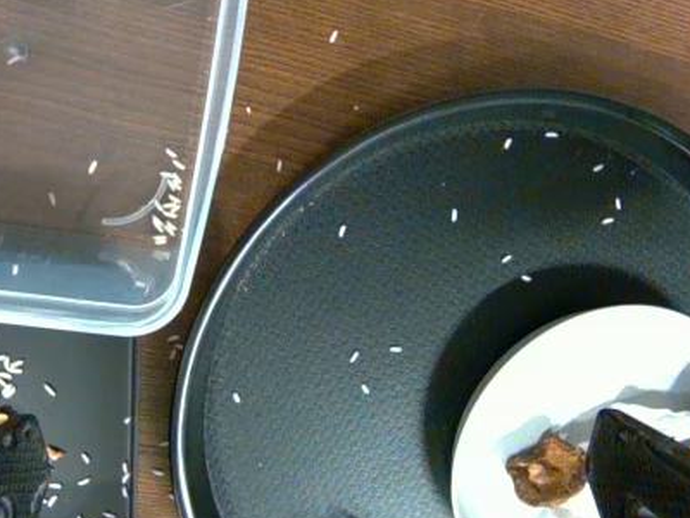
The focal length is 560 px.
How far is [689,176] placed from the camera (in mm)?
313

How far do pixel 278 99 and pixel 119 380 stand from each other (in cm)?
16.4

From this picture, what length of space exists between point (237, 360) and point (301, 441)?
59 mm

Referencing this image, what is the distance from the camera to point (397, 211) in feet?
0.959

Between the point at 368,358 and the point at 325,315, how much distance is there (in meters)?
0.035

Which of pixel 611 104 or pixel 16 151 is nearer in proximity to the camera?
pixel 16 151

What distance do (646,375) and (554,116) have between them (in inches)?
6.54

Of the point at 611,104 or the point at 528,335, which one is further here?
the point at 528,335

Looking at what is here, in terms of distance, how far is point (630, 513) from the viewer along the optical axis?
0.284 feet

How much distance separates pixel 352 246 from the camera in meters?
0.291

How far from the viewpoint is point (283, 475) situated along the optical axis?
12.22 inches

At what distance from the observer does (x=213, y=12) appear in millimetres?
259

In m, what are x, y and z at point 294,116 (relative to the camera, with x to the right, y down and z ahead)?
(-0.026, -0.071, 0.277)

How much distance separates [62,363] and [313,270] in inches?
5.29

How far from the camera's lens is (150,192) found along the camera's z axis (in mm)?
268

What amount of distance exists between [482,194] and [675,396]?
0.179m

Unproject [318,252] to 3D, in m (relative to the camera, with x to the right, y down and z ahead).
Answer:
(-0.014, -0.003, 0.288)

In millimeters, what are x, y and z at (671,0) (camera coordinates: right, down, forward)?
(177, -140, 305)

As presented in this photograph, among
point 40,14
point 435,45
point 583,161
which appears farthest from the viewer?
point 583,161

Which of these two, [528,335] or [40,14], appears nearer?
[40,14]

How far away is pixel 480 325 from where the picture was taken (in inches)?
12.42

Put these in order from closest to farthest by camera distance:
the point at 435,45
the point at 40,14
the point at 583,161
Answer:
the point at 40,14 → the point at 435,45 → the point at 583,161

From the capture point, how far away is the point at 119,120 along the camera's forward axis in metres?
0.260
